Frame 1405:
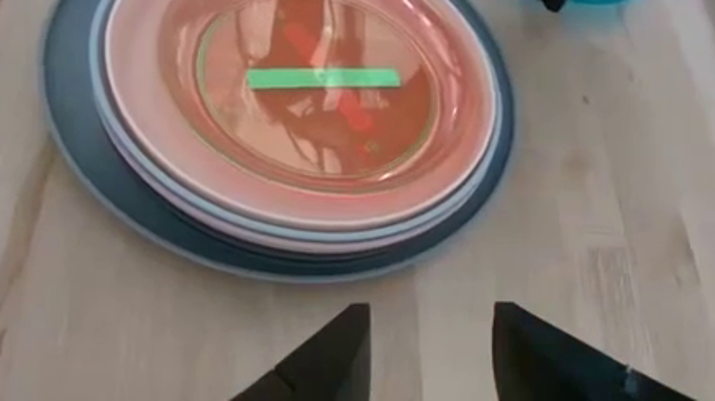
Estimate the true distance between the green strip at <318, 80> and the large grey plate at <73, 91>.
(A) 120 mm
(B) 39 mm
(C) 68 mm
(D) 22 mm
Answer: (A)
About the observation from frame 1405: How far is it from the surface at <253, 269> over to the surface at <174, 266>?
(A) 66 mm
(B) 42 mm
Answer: (B)
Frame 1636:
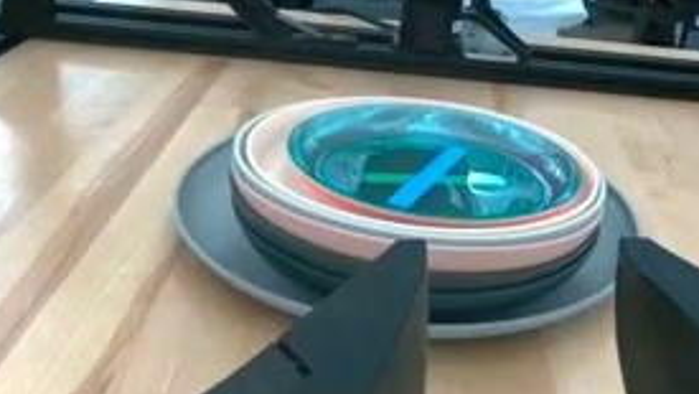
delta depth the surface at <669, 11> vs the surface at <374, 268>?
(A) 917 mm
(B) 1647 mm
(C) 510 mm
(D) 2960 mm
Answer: (D)
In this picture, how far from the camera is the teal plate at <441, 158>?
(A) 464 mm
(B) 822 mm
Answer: (A)
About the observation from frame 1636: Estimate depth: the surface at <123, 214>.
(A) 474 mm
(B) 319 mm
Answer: (A)
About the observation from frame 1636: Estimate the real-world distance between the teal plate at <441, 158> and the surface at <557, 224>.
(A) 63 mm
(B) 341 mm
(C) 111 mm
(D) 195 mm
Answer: (C)
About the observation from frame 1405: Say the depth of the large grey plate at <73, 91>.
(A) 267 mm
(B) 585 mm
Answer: (A)
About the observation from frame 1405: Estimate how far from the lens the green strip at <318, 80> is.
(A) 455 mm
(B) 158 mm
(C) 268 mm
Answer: (C)
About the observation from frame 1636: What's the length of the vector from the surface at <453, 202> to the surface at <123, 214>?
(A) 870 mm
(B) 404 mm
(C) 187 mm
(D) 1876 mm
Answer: (C)
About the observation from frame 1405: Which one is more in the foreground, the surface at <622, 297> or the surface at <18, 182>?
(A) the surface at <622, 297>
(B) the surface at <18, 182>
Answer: (B)
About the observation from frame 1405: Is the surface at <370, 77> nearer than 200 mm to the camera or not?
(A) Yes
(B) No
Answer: (B)
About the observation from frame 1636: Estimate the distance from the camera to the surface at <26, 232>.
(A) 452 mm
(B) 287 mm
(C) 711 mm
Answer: (A)
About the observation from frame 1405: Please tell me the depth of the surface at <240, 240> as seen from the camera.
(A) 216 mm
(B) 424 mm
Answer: (A)
